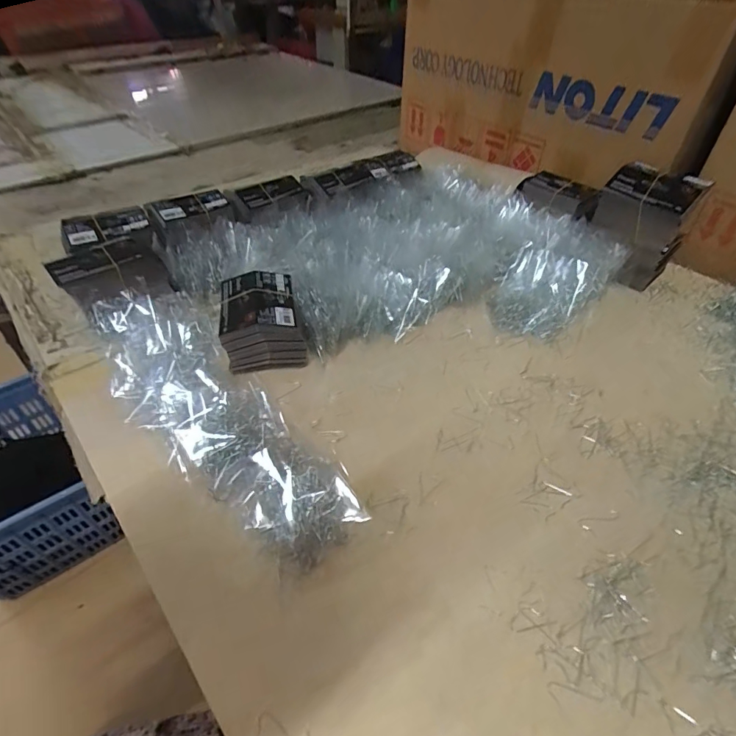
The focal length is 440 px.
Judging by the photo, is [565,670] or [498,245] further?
[498,245]

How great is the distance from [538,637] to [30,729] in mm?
1049

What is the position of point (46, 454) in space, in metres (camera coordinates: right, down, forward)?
(-0.810, 0.218, 1.115)

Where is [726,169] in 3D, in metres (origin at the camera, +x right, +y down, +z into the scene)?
(0.466, -0.257, 0.581)

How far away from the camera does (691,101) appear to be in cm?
57.7

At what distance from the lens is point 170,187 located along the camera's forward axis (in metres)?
0.830

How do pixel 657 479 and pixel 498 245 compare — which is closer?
pixel 657 479

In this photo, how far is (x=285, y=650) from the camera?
287 mm

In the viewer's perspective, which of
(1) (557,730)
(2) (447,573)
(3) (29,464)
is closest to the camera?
(1) (557,730)

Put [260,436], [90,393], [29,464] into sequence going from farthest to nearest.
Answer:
[29,464] > [90,393] > [260,436]

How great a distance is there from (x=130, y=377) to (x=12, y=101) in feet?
3.668

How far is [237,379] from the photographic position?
1.536 ft

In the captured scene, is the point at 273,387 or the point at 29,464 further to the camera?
the point at 29,464

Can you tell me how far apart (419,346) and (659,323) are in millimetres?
313

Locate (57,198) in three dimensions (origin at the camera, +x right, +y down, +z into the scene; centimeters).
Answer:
(-54.8, -29.7, 79.6)

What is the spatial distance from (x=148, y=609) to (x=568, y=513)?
3.148 ft

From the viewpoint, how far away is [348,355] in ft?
1.643

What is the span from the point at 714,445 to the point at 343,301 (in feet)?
1.299

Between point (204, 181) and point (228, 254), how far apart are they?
0.388m

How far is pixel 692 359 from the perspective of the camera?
1.670ft

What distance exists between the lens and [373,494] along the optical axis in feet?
1.220

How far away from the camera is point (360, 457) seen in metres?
0.398

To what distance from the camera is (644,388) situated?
0.469 meters
